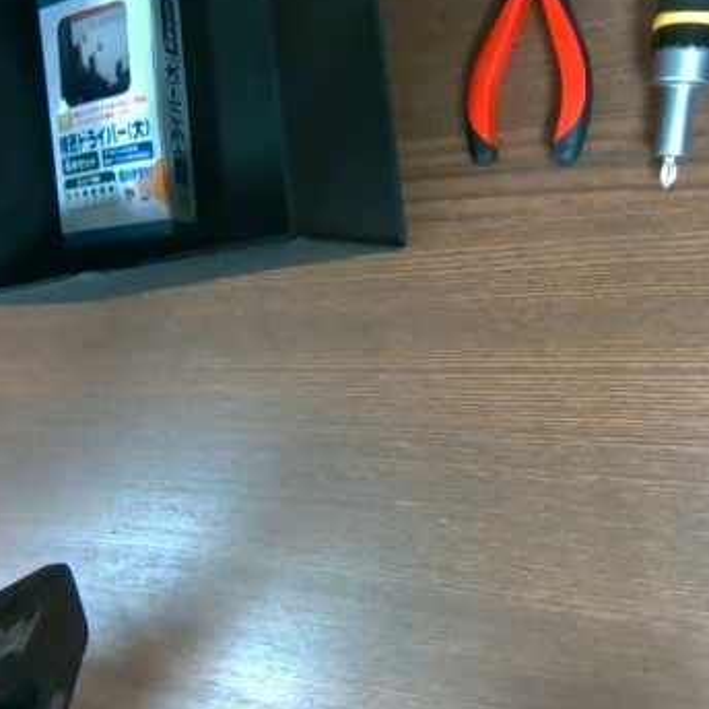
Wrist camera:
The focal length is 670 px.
The arm's lateral step to align the jaws with the box at (x=112, y=56) is 165 millimeters to the left.
To grasp the pliers at (x=501, y=36), the jaws have to slide right.
To aim directly at the box at (x=112, y=56), the end effector must shift, in its own camera frame, up.
Along the tool axis, the box at (x=112, y=56) sits beyond the tool tip by 289 millimeters.
The picture puts the pliers at (x=501, y=36) at a depth of 270 millimeters.
